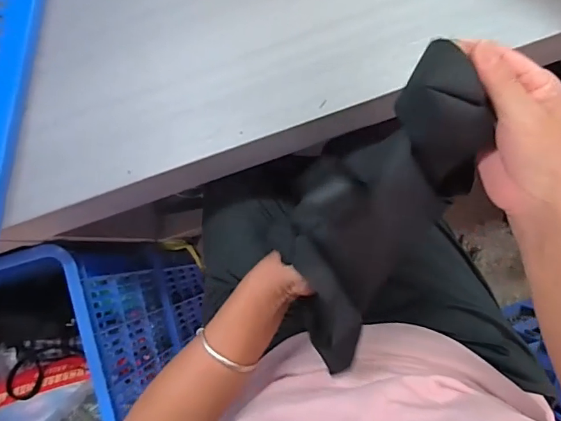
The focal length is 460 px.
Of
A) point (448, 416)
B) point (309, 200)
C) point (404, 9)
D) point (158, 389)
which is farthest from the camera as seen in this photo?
point (404, 9)

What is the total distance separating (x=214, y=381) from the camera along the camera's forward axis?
40.7cm

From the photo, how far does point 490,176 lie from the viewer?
1.130 ft

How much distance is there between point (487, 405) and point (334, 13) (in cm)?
40.0

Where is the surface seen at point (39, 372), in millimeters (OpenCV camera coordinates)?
(-435, 292, 831)

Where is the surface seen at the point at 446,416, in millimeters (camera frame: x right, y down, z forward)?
(115, 143, 319)

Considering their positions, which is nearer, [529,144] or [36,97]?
[529,144]

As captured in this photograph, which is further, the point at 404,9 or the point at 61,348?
the point at 61,348

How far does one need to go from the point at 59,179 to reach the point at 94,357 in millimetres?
263

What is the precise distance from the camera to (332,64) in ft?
1.587

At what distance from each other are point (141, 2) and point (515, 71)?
0.392 metres

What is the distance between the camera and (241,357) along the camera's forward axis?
1.355 feet

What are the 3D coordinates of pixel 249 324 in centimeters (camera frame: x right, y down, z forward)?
(-2.7, 9.9, 39.9)

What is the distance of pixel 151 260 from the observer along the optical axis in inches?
36.13

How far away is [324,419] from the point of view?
333 millimetres

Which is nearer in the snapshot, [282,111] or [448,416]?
[448,416]

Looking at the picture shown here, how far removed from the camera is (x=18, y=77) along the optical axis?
0.499 m

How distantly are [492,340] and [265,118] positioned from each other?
343 millimetres

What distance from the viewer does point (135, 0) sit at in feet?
1.666

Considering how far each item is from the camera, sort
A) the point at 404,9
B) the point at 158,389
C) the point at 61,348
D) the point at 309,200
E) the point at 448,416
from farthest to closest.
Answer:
1. the point at 61,348
2. the point at 404,9
3. the point at 158,389
4. the point at 448,416
5. the point at 309,200

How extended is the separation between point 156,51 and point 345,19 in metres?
0.210

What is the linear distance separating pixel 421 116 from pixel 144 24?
1.121 ft

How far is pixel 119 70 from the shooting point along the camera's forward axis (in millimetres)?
506
